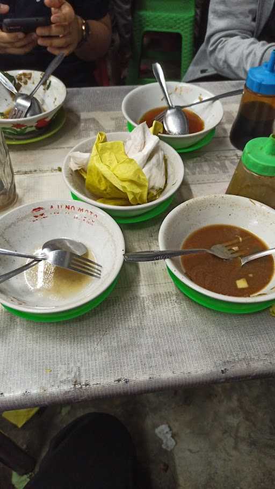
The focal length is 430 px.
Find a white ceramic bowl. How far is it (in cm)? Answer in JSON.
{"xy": [123, 209], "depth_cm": 59.1}
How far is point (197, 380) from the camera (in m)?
0.50
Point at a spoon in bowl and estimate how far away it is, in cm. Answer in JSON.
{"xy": [173, 111], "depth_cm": 77.8}
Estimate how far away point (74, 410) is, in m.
0.87
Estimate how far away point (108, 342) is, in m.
0.52
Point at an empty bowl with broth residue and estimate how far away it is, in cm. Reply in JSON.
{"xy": [177, 98], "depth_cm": 84.6}
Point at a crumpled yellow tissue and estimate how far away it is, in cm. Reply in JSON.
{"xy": [115, 174], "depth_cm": 60.7}
